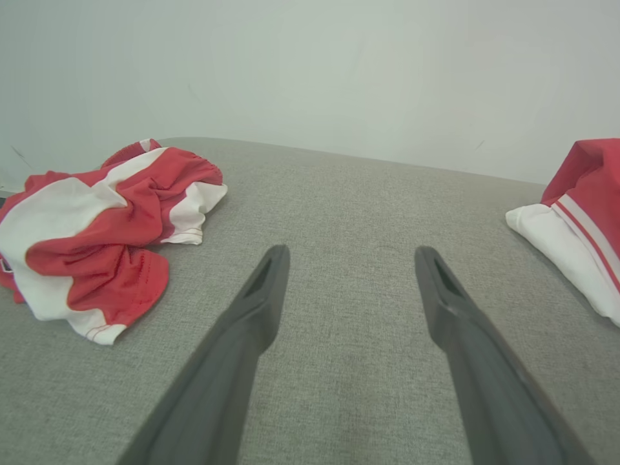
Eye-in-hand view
distance camera point (450, 327)
[mm] Answer in a sentence.
Answer: Point (450, 327) sits about 75 mm away.
distance camera point (66, 405)
[mm] Answer in a sentence.
Answer: Point (66, 405) sits about 166 mm away.
distance camera point (544, 40)
[mm] Answer in a sentence.
Answer: Point (544, 40) sits about 497 mm away.
distance camera point (593, 304)
[mm] Answer in a sentence.
Answer: Point (593, 304) sits about 216 mm away.
distance camera point (129, 128)
[mm] Answer in a sentence.
Answer: Point (129, 128) sits about 714 mm away.
distance camera point (39, 217)
[mm] Answer in a sentence.
Answer: Point (39, 217) sits about 199 mm away.
